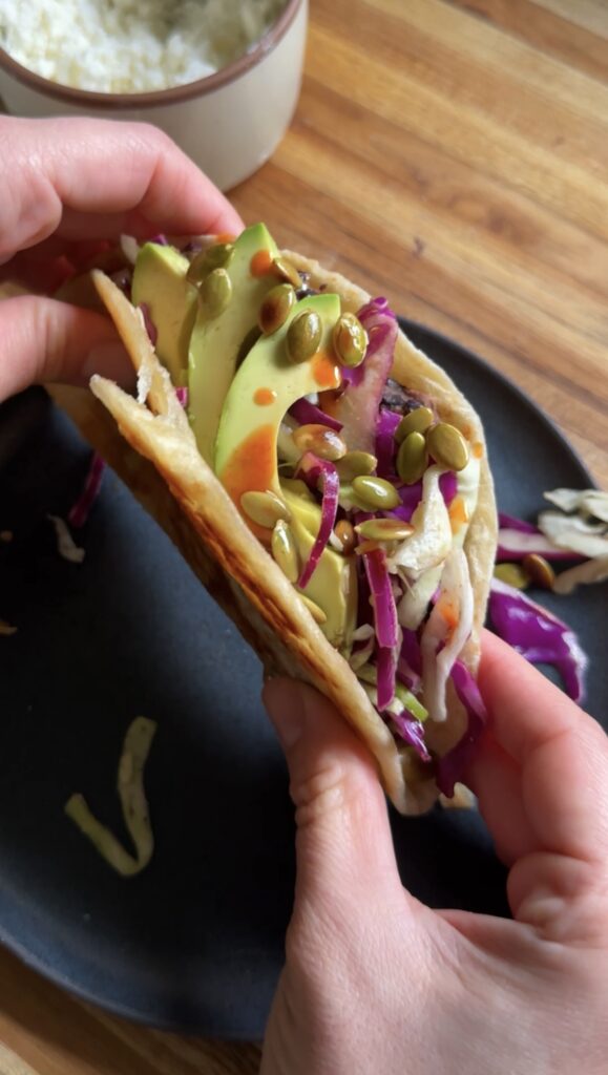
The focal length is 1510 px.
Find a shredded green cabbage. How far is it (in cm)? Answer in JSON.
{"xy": [127, 803], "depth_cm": 35.3}
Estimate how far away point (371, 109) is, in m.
0.445
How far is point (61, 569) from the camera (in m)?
0.376
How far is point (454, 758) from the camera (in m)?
0.343
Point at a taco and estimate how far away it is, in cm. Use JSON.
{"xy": [313, 487], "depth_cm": 31.8}
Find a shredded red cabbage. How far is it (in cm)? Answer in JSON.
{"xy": [328, 507], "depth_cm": 31.0}
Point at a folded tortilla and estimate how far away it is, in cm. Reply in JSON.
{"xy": [244, 555], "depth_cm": 30.3}
